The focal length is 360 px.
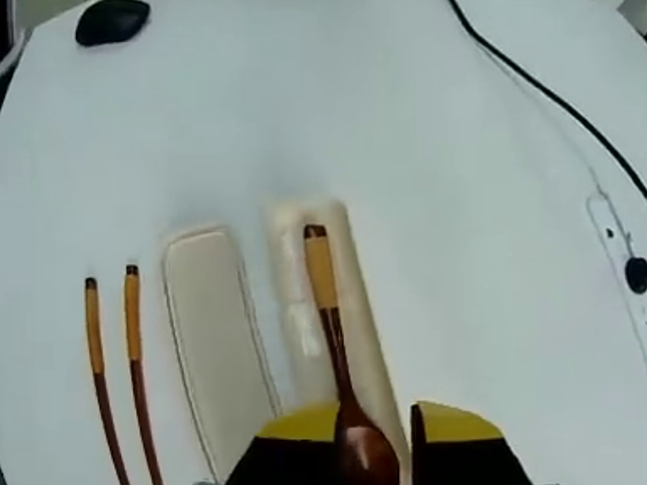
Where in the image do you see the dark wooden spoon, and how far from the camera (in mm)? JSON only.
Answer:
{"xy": [341, 376], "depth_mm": 187}

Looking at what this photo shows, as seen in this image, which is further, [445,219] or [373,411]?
[445,219]

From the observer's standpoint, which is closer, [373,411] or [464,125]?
[373,411]

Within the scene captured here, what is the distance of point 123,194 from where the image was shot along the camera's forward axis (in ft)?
0.773

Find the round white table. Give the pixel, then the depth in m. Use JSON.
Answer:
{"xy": [487, 191], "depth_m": 0.261}

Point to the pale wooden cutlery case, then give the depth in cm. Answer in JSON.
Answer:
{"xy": [373, 359], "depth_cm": 19.0}

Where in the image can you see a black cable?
(543, 88)

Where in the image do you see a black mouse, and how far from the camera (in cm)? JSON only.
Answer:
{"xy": [113, 21], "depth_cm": 28.7}

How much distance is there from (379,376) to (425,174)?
154 mm

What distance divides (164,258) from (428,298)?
17.8 centimetres

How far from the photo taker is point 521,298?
0.231 metres

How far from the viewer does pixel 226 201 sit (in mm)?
240

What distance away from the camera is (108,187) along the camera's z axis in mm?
237

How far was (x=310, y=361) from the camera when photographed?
18.9cm

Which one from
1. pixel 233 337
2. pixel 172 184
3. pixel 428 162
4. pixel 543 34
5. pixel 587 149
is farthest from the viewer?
pixel 543 34

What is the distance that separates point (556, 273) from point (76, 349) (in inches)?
14.30

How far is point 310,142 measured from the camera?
26.2 centimetres

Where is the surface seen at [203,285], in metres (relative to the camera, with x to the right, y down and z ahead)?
(-0.077, 0.027, 0.217)

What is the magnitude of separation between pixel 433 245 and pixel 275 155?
0.429 feet

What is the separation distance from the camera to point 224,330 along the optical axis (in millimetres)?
208

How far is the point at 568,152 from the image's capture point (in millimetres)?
291

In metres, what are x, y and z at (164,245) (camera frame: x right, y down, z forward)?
(-0.108, 0.001, 0.225)
